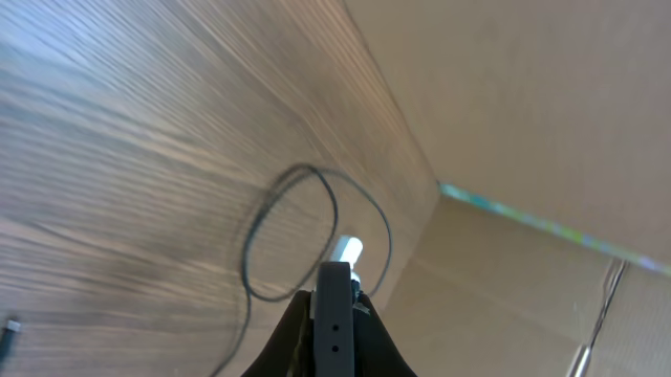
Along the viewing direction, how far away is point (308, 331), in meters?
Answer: approx. 0.075 meters
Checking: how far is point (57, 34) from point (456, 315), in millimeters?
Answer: approx. 905 millimeters
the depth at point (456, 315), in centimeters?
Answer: approx. 85.7 centimeters
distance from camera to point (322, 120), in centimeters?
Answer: approx. 48.9 centimeters
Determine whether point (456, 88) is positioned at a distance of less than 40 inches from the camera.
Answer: yes
